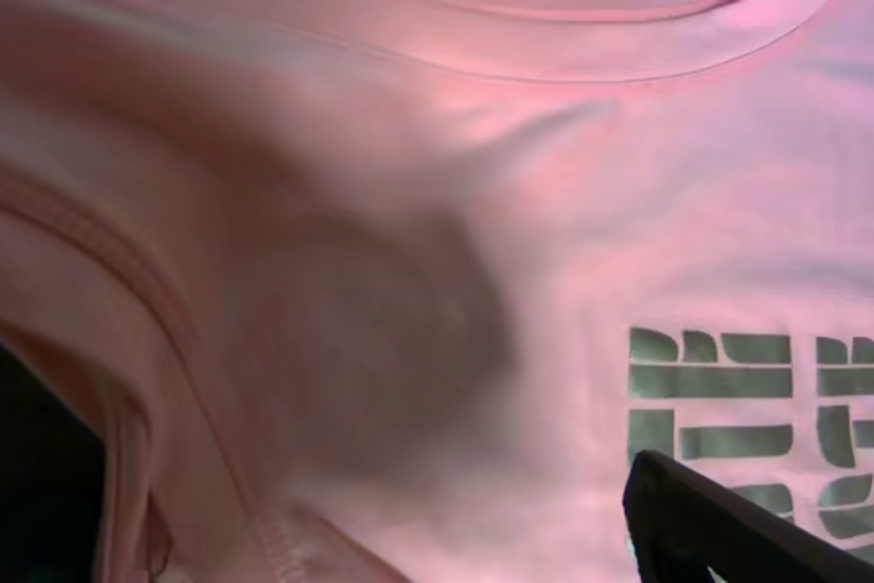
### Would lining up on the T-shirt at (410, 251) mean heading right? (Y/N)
Y

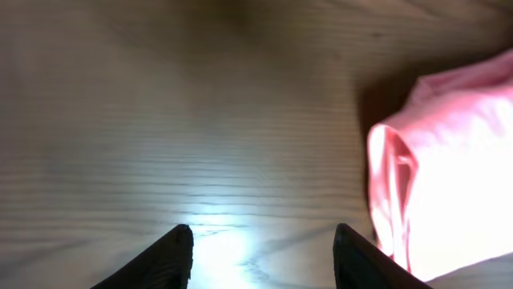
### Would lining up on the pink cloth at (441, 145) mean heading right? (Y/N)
Y

